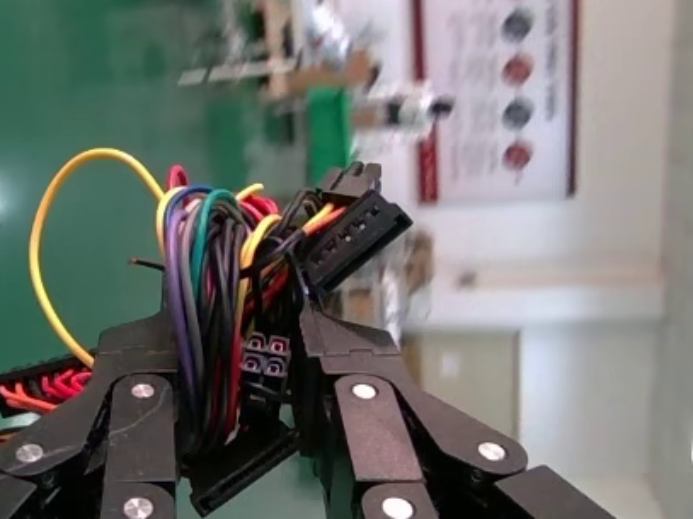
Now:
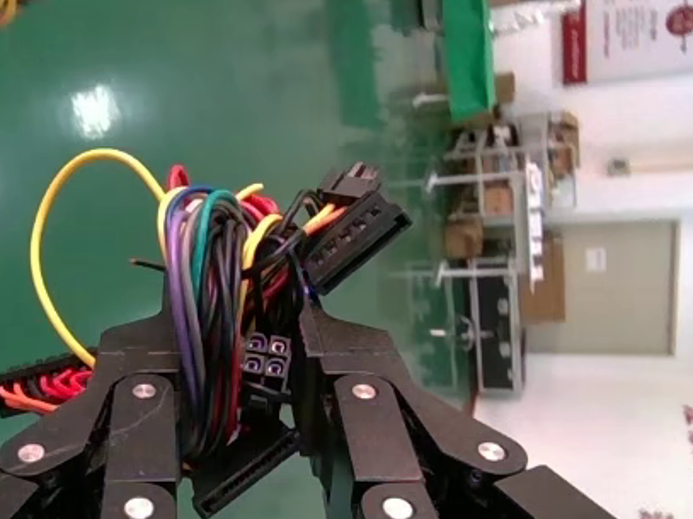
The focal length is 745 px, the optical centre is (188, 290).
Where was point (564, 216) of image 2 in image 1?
[420, 325]
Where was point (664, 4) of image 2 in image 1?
[501, 141]
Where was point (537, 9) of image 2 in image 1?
[394, 135]
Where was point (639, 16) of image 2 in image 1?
[480, 149]
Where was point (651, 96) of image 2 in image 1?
[493, 218]
